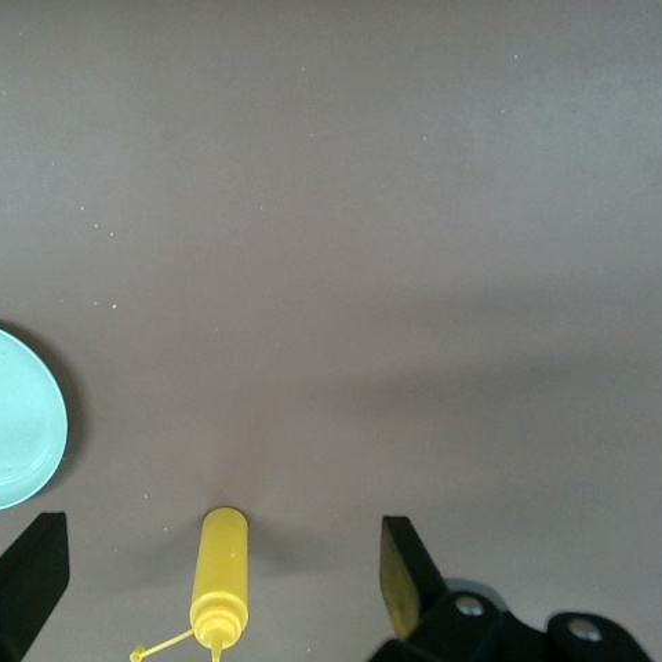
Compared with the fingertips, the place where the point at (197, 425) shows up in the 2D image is higher.
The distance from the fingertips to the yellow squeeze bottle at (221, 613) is 28.9 cm.
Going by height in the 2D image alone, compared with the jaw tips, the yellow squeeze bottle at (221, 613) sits lower.
